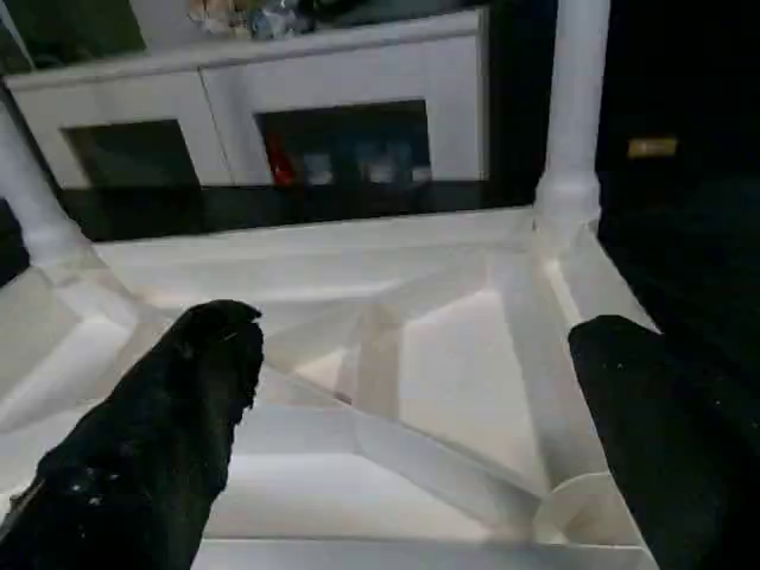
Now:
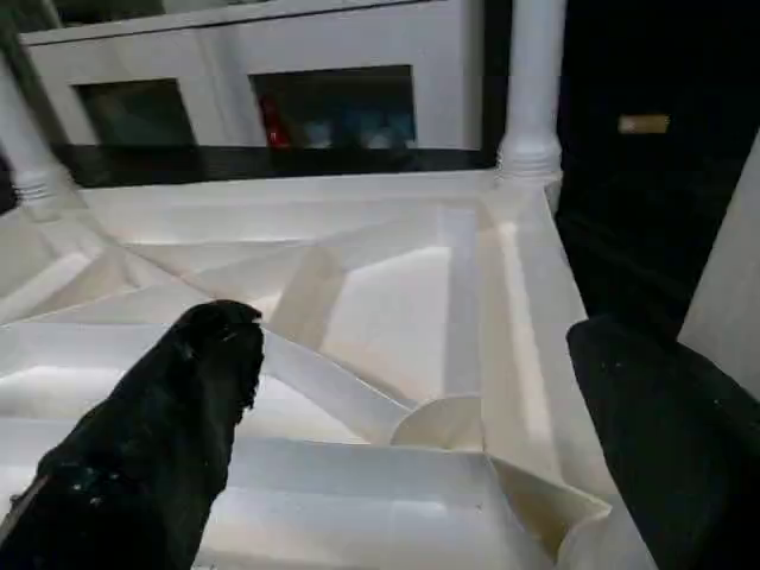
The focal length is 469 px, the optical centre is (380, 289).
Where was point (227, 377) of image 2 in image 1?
on the gripper
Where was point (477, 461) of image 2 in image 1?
[632, 559]
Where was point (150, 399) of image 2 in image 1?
on the gripper
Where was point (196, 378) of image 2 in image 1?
on the gripper
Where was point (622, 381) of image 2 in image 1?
on the gripper
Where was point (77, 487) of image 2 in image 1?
on the gripper
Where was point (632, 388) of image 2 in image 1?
on the gripper
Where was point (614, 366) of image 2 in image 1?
on the gripper
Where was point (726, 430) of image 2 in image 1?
on the gripper
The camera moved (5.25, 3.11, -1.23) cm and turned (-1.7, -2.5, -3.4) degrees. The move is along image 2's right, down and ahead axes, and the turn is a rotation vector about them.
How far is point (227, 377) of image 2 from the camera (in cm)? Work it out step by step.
In image 1: it moves with the camera, so can't triangulate
Depth by eye ≈ 8.3 cm
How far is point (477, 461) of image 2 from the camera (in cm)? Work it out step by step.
In image 1: (632, 559)
Lens distortion: small
Without the rotation = (632, 559) rotated by (1.7, 2.5, 3.4) degrees = (638, 562)
Parallax in x = 638 − 477 = 161 px
Pixels from centre = 638 − 380 = 258 px
Depth = (focal length × move right − pixels from centre × move ahead) / parallax = (469 × 5.25 − 258 × (-1.23)) / 161 = (2462.25 − (-317.34)) / 161 = 2779.59 / 161 = 17.3 cm
